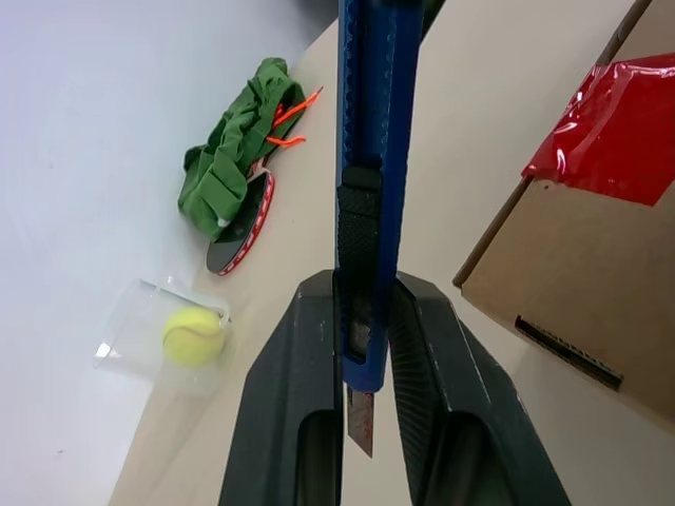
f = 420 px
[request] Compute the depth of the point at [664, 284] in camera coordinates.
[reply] 3.6 inches
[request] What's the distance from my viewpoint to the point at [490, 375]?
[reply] 2.5 inches
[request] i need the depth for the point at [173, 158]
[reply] 28.4 inches
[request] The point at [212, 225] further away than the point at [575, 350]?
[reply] Yes
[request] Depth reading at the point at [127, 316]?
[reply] 16.0 inches
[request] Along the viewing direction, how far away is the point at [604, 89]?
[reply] 5.1 inches
